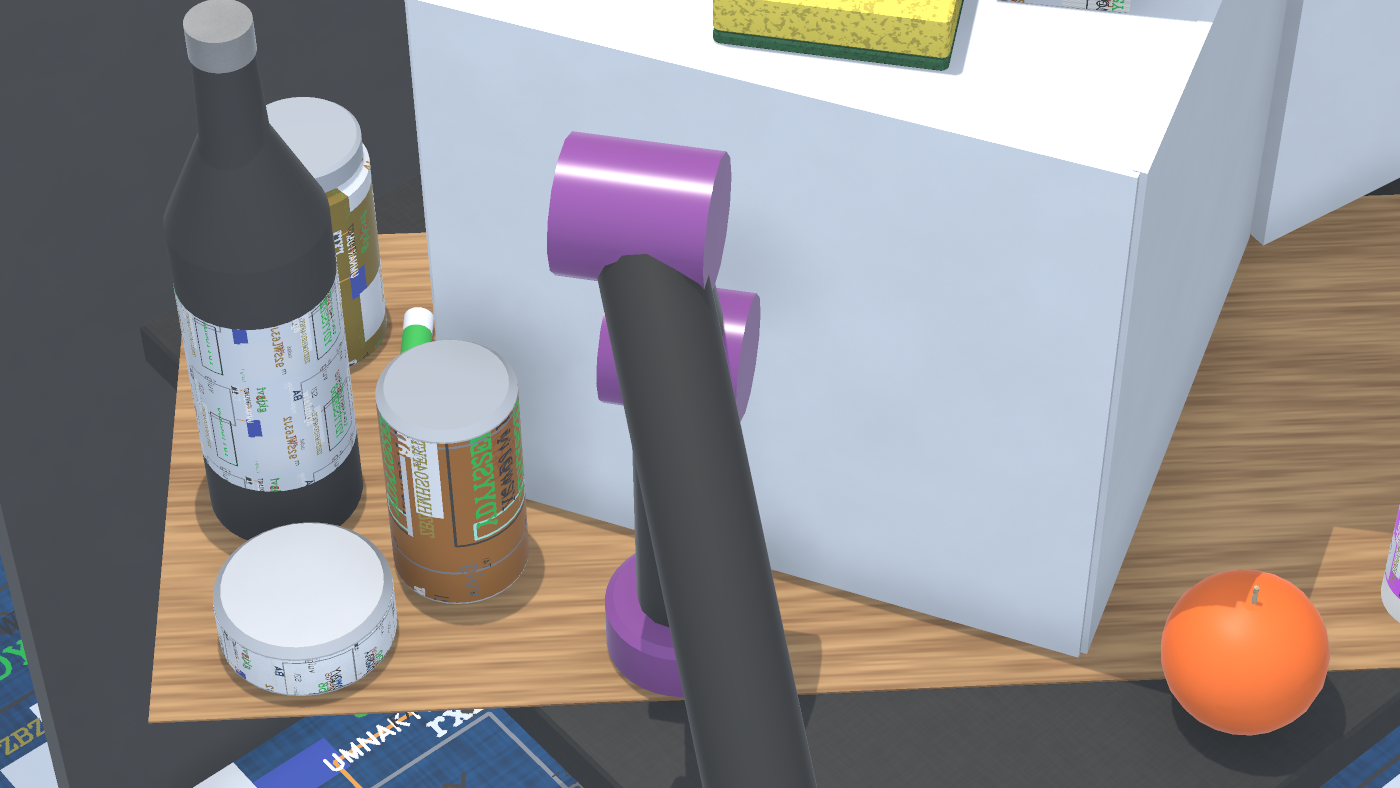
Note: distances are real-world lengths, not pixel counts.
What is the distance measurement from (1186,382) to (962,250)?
0.294 m

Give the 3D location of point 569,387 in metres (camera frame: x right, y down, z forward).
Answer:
(-0.062, -0.003, 1.531)

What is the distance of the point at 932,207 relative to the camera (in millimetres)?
1362

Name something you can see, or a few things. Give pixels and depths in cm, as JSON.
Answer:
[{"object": "bottle", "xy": [258, 299], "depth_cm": 146.0}]

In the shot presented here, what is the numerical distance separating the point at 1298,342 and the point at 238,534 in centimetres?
55.4

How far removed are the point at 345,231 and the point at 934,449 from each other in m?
0.328

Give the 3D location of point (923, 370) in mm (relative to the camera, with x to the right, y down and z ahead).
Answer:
(99, -10, 1433)

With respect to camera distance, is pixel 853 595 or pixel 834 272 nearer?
pixel 834 272

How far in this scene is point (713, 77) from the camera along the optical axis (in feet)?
4.451

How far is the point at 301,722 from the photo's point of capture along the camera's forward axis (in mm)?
2384

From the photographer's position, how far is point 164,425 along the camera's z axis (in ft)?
6.872

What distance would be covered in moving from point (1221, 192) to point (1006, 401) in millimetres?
204

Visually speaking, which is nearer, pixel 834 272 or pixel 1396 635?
pixel 834 272

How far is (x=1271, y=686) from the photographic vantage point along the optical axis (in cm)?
145.0

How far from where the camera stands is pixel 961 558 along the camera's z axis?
1511 mm

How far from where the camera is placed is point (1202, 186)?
1486mm

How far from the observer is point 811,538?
60.70 inches

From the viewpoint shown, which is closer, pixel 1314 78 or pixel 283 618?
pixel 283 618
